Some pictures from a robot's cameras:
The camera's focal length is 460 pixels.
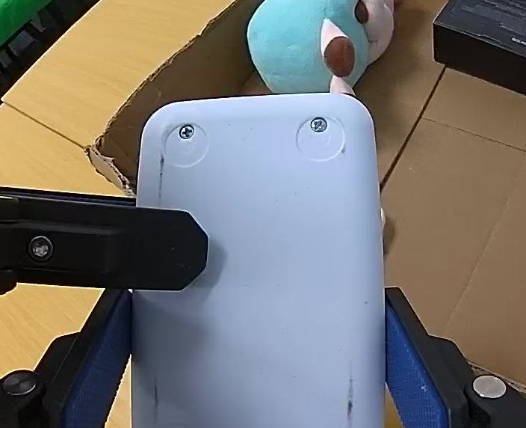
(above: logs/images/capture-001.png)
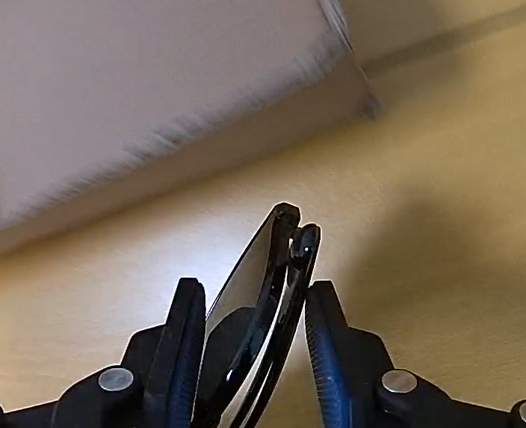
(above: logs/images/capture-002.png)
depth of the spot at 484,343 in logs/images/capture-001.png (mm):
240
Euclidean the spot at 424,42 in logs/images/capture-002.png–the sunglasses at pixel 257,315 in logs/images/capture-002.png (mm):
133
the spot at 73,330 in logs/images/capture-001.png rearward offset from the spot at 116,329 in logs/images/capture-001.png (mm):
234
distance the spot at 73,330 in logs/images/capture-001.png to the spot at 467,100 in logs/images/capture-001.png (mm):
361
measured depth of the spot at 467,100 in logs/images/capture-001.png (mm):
328
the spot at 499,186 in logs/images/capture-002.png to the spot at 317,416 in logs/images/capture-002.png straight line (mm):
122
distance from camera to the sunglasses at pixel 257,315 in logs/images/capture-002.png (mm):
116
